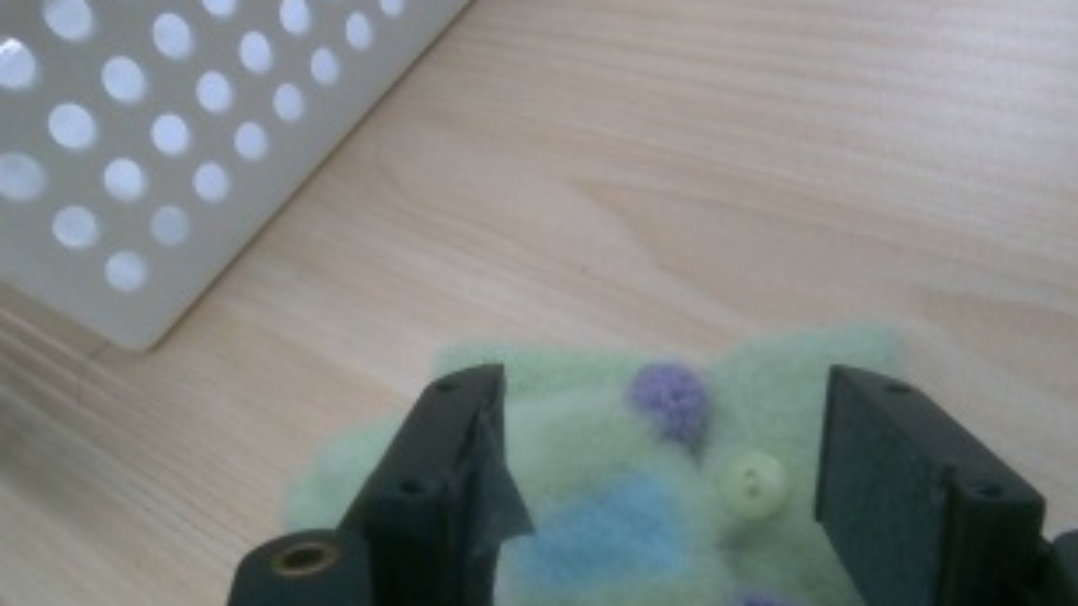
The physical width of the purple bobble at column 670, row 397 comes out to 1.3 cm.
Checking the white perforated basket against the purple bobble at column 670, row 397, the farther from the camera turns out to be the white perforated basket.
